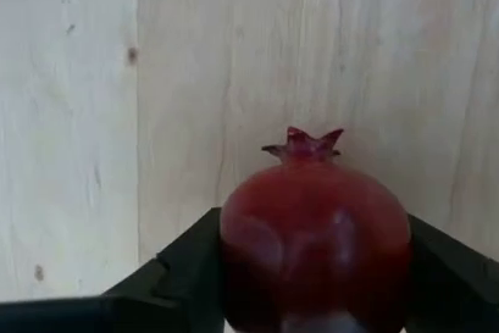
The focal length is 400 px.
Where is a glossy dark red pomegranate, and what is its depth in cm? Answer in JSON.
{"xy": [315, 250], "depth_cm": 7.4}
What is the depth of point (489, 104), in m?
0.10
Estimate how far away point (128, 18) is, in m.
0.11
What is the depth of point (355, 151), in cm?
11.0
